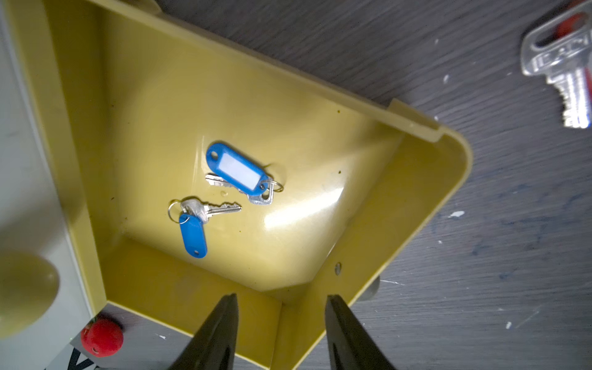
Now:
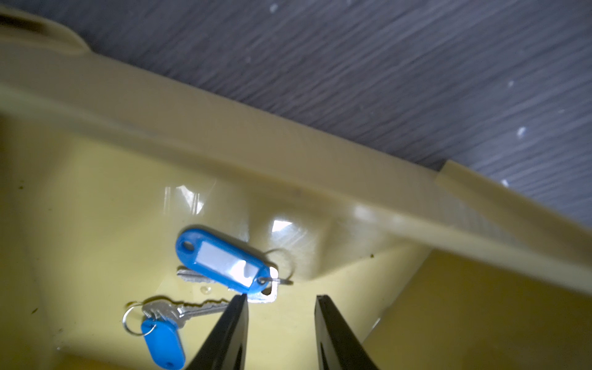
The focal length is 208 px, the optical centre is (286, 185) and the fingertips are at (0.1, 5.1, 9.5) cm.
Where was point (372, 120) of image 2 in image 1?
[341, 66]
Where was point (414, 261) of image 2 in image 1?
[371, 177]
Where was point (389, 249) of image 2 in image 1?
[352, 166]
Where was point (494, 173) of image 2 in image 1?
[428, 111]
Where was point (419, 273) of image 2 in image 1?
[373, 187]
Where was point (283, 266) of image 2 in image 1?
[277, 178]
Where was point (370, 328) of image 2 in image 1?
[339, 235]
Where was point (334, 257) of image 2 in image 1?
[312, 171]
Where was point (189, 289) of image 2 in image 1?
[212, 192]
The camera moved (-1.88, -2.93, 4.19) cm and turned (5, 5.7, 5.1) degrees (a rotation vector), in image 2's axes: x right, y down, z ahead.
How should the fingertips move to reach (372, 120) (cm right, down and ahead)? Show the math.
Match in image 1: (341, 66)
Lens distortion: small
Without the rotation = (341, 66) rotated by (-5, -5.7, -5.1) degrees = (308, 88)
Shift in x = 308 - 372 = -64 px
Pixels from centre = 308 - 286 = 22 px
Depth = (focal length * move right - pixels from centre * move ahead) / shift = (208 * (-1.88) - 22 * 4.19) / (-64) = (-391.04 - 92.18) / (-64) = -483.22 / (-64) = 7.6 cm
Right of the camera: about 3.1 cm
Down from the camera: about -2.2 cm
Offset = (right, down, depth) - fingertips = (3.1, -2.2, 7.6) - (0.1, 5.1, 9.5) = (3.0, -7.3, -1.9) cm
Between the fingers? no
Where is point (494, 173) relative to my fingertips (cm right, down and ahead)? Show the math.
Match in image 1: (428, 111)
Lens distortion: small
Without the rotation = (428, 111) rotated by (-5, -5.7, -5.1) degrees = (391, 124)
Shift in x = 391 - 494 = -103 px
Pixels from centre = 391 - 286 = 105 px
Depth = (focal length * move right - pixels from centre * move ahead) / shift = (208 * (-1.88) - 105 * 4.19) / (-103) = (-391.04 - 439.95) / (-103) = -830.99 / (-103) = 8.1 cm
Right of the camera = (x - centre x) * depth / focal length = (494 - 286) * 8.1 / 208 = 8.1 cm
Down from the camera = (y - centre y) * depth / focal length = (173 - 185) * 8.1 / 208 = -0.5 cm
Offset = (right, down, depth) - fingertips = (8.1, -0.5, 8.1) - (0.1, 5.1, 9.5) = (8.0, -5.6, -1.4) cm
Between the fingers? no
